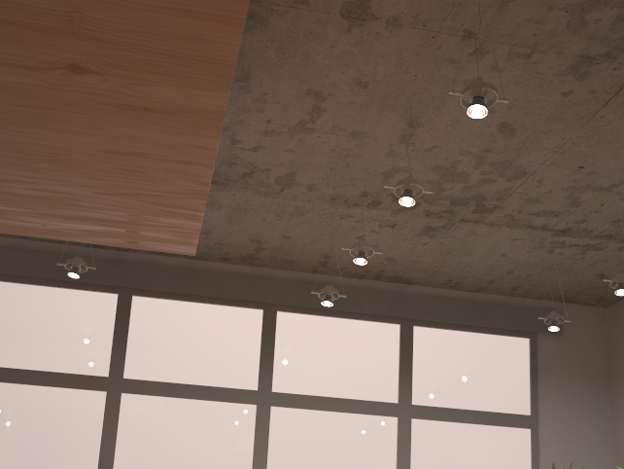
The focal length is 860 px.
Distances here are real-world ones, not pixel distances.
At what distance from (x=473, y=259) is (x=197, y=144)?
134 inches

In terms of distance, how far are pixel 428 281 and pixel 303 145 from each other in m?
2.23

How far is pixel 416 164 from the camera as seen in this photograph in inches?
180

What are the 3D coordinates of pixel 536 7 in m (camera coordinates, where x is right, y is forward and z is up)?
(0.84, 3.33, 0.84)

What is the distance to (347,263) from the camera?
6.04m

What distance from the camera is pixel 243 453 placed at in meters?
5.71

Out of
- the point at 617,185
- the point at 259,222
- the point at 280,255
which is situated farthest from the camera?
the point at 280,255

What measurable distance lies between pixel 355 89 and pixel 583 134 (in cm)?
115

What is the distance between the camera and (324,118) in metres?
4.18

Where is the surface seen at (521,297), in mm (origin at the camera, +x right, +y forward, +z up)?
(1600, 6548, -480)

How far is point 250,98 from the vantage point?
4.05 meters

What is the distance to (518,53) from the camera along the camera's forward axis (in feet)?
11.8

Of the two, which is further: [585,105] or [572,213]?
[572,213]

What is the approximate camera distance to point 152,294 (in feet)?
19.6

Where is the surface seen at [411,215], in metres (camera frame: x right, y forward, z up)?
(0.60, 5.20, 0.11)

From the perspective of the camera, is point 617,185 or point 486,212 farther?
point 486,212

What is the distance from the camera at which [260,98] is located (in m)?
4.04

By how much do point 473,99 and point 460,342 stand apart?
3470 millimetres

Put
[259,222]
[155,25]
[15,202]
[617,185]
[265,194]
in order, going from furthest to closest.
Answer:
[259,222] → [265,194] → [617,185] → [15,202] → [155,25]

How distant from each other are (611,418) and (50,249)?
14.1 ft

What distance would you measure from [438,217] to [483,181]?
1.79 feet

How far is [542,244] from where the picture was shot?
218 inches

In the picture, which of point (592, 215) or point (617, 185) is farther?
point (592, 215)
